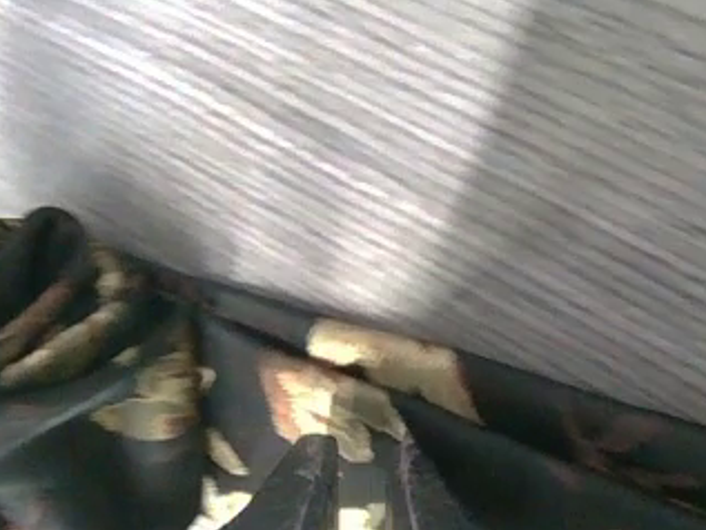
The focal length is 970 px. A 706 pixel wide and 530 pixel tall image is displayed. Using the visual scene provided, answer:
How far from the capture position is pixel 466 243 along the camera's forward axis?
132 millimetres

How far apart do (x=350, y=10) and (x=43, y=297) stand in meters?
0.064

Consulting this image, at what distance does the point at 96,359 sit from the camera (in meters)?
0.145

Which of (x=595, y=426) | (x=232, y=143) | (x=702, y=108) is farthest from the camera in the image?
(x=232, y=143)

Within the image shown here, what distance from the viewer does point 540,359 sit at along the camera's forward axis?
134mm

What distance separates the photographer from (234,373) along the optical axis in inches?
6.08

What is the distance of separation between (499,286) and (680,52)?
0.040 metres

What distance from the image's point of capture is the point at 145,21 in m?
0.146

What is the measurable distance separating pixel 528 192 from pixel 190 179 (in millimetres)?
58

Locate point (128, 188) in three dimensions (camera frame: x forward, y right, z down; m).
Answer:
(0.165, -0.038, -0.013)

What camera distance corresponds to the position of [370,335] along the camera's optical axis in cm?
14.5

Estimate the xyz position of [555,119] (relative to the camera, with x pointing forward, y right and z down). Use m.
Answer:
(0.117, 0.025, -0.017)

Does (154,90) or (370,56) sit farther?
(154,90)

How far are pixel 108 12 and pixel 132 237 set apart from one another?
39 mm

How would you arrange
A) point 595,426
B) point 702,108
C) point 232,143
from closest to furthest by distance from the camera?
point 702,108 → point 595,426 → point 232,143

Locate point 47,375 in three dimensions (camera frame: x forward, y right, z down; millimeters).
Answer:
(139, -44, 16)

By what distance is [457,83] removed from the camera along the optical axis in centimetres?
12.2

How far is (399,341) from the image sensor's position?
14.3cm

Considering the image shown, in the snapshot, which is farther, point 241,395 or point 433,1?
point 241,395

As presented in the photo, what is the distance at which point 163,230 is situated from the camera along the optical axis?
6.51 inches

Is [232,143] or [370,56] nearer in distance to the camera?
[370,56]

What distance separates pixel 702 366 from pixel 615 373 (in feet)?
0.039
